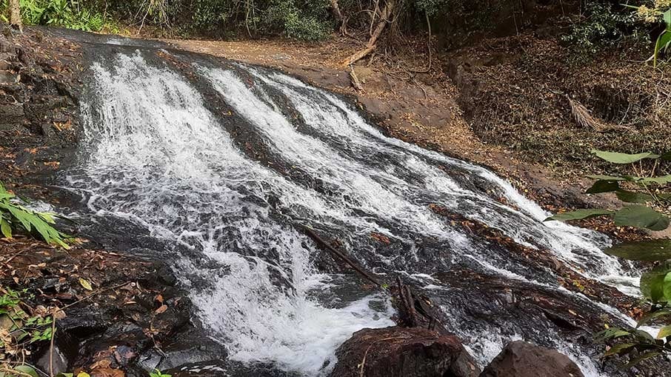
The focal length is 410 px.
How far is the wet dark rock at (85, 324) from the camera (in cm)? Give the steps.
Endpoints: (58, 328), (106, 317)
Physical size: about 40.1 cm
Apparent size = sqrt((106 - 58)^2 + (328 - 317)^2) = 49 px
Depth = focal length * physical size / apparent size = 410 * 40.1 / 49 = 335.5 cm
